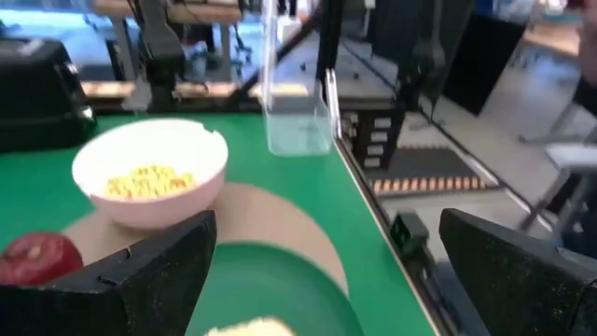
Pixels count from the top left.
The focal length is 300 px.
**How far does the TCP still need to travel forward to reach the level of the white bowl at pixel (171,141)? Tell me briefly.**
362mm from the fingertips.

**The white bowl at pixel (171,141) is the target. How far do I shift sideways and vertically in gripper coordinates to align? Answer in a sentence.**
Shift 216mm to the left and 62mm down.

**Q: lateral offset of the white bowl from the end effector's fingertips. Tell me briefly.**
Best guess: 216mm to the left.

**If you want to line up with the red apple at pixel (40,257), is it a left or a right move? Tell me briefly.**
Looks like left.

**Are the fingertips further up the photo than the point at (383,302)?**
Yes.

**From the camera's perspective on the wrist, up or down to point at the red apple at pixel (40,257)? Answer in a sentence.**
Camera frame says down.

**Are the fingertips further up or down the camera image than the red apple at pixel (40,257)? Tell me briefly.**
The fingertips are further up in the camera image.

